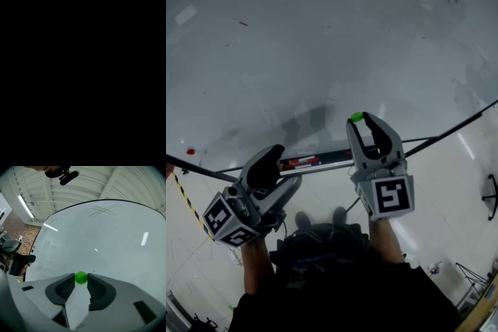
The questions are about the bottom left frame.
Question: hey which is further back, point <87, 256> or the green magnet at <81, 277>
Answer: point <87, 256>

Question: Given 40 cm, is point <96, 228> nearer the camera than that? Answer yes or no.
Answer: yes

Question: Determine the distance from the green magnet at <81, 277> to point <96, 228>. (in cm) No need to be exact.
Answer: 18 cm

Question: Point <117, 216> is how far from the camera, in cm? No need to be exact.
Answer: 17 cm

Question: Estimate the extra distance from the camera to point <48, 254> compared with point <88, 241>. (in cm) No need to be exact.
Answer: 5 cm

